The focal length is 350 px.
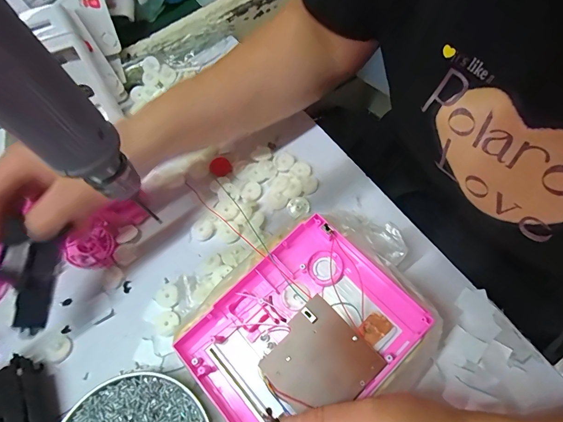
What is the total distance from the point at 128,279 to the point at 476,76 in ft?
1.15

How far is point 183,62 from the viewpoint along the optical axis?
0.50m

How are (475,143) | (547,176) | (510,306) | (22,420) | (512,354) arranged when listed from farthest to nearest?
(510,306) → (22,420) → (512,354) → (475,143) → (547,176)

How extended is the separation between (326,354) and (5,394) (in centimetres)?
27.4

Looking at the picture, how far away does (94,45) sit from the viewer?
46.7 cm

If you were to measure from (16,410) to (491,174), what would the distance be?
0.41m

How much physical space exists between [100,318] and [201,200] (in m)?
0.15

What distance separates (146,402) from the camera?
0.29 metres

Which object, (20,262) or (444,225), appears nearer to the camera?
(20,262)

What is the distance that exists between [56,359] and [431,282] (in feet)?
1.18

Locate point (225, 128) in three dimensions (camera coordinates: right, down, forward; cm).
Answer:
(-5.1, -7.5, 33.2)

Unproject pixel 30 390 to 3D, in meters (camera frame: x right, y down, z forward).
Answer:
(-0.216, 0.156, 0.317)

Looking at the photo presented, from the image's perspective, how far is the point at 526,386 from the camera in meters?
0.26

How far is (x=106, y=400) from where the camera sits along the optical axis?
0.970ft

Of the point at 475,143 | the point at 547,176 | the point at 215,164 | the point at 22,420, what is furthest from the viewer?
the point at 215,164

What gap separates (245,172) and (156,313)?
171mm

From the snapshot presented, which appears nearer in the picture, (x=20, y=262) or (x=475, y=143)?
(x=475, y=143)

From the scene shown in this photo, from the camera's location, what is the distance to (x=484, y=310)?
11.48 inches

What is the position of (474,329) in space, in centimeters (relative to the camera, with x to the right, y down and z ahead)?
(16.8, 10.3, 28.6)

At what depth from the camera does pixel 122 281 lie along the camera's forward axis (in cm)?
36.8

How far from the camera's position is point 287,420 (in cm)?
20.8

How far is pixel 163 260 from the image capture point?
1.211 feet

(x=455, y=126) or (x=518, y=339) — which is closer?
(x=455, y=126)
